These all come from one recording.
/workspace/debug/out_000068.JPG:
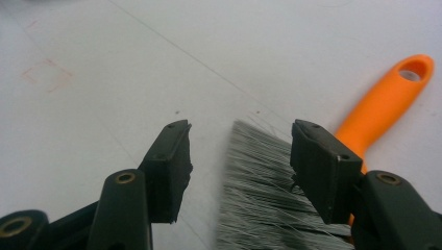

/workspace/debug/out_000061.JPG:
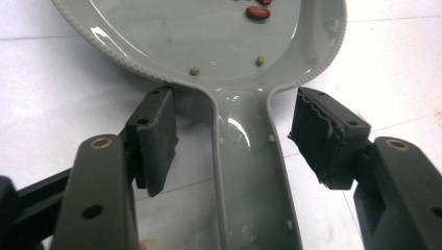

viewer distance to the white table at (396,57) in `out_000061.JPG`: 189 millimeters.
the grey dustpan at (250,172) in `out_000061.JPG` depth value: 84 millimeters.
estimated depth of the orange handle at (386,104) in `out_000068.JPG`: 147 millimeters.
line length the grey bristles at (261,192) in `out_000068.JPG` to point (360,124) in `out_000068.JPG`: 76 millimeters.
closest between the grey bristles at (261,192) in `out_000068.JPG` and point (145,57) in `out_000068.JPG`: The grey bristles at (261,192) in `out_000068.JPG`.
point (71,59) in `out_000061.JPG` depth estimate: 116 millimeters.
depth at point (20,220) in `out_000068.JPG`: 54 millimeters.
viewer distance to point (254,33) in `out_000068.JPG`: 212 millimeters.
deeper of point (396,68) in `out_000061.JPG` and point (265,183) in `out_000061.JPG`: Point (396,68) in `out_000061.JPG`.
